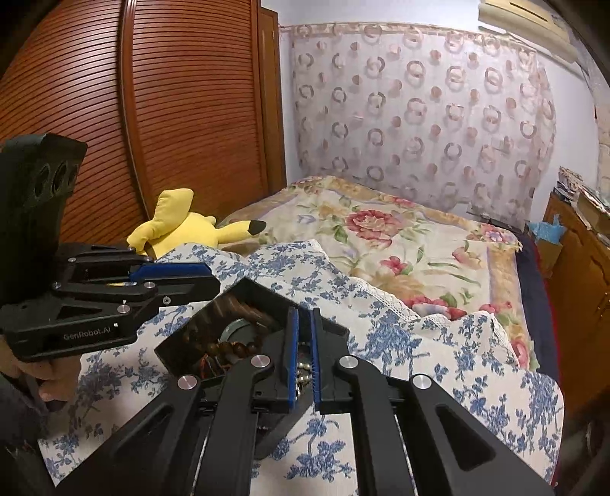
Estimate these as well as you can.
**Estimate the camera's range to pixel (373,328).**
9.8 in

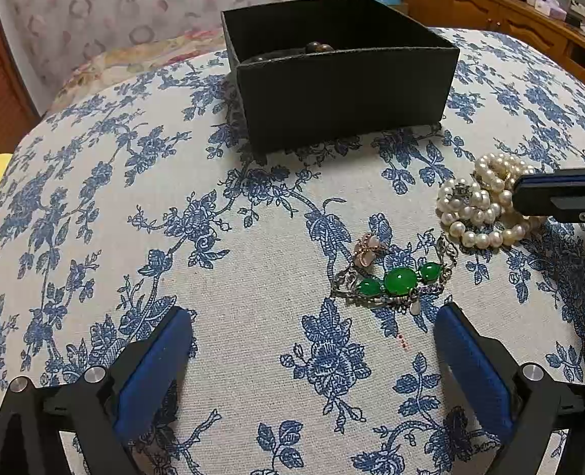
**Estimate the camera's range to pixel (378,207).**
5.8 in

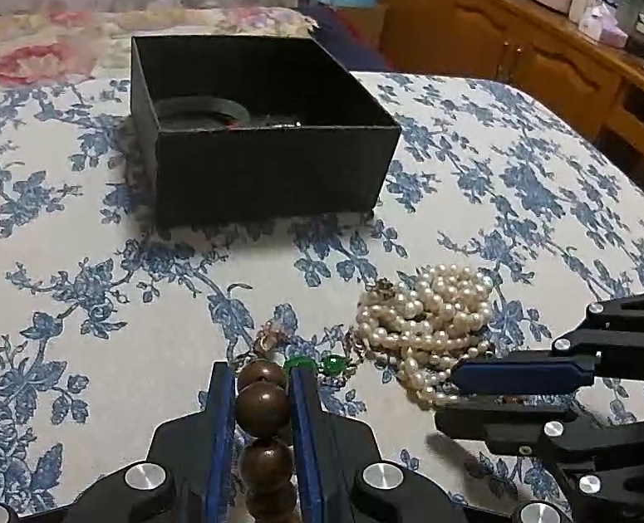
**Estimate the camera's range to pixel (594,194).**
15.6 in

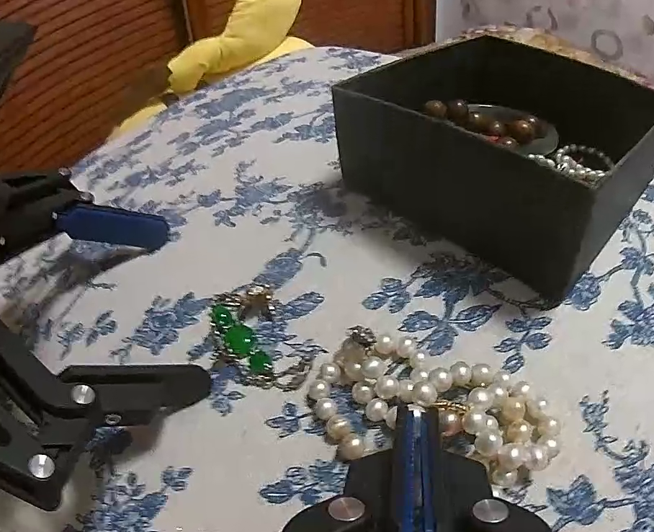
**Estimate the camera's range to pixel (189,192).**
10.2 in

